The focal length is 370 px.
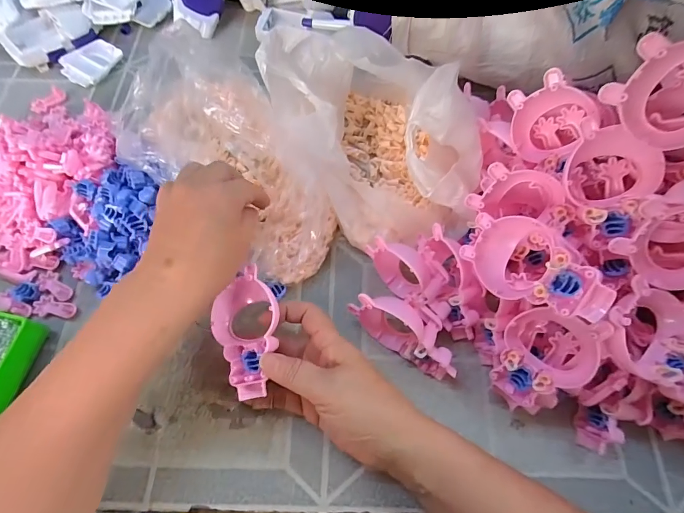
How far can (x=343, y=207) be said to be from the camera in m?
0.37

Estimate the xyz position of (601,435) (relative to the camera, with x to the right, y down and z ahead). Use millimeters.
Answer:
(203, 140, 289)

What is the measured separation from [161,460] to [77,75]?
464 mm

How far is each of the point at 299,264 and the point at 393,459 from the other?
181 mm

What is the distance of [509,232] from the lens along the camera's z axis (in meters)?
0.28

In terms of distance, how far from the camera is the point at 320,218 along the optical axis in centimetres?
36.8

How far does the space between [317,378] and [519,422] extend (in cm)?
18.9

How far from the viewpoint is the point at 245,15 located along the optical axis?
1.716ft

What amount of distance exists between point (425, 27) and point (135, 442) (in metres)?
0.49

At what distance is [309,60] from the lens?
1.164 ft

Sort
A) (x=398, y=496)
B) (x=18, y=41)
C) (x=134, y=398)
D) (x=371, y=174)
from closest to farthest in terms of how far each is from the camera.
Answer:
(x=134, y=398)
(x=398, y=496)
(x=371, y=174)
(x=18, y=41)

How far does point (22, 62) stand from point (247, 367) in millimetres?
480

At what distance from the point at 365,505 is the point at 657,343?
0.824 ft

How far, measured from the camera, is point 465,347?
1.123 ft

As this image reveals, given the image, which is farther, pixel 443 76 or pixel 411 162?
pixel 411 162

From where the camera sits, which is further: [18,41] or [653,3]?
[18,41]

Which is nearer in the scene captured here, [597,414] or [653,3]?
[597,414]

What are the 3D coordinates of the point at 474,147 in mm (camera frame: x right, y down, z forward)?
(118, -97, 328)

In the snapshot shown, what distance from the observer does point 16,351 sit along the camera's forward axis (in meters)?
0.30

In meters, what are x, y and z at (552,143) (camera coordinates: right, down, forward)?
(0.183, -0.098, 0.322)

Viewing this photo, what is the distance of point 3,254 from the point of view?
36.0 centimetres

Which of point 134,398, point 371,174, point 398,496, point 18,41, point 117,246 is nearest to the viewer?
point 134,398

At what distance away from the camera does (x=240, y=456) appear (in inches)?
12.02
